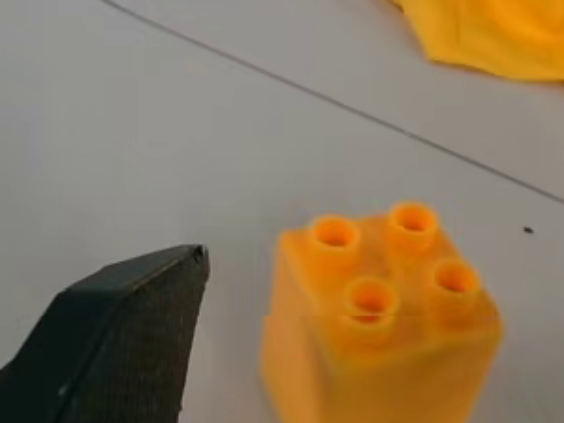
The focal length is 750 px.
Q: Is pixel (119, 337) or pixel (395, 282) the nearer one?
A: Of pixel (119, 337) and pixel (395, 282), the shallower in depth is pixel (119, 337).
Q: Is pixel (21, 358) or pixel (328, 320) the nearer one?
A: Of pixel (21, 358) and pixel (328, 320), the shallower in depth is pixel (21, 358).
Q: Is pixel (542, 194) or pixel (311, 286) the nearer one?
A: Of pixel (542, 194) and pixel (311, 286), the shallower in depth is pixel (311, 286).
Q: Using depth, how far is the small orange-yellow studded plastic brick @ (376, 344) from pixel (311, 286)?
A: Taking depth into account, the small orange-yellow studded plastic brick @ (376, 344) and pixel (311, 286) are 1.6 centimeters apart.
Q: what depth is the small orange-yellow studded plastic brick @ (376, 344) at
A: In this image, the depth of the small orange-yellow studded plastic brick @ (376, 344) is roughly 12.4 centimeters.
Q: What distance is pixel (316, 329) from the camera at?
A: From the viewpoint of this photo, pixel (316, 329) is 12.8 centimeters away.
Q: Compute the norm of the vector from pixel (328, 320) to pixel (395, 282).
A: The estimated distance from pixel (395, 282) to pixel (328, 320) is 1.5 centimeters.
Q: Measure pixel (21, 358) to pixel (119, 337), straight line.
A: The distance from pixel (21, 358) to pixel (119, 337) is 0.9 centimeters.
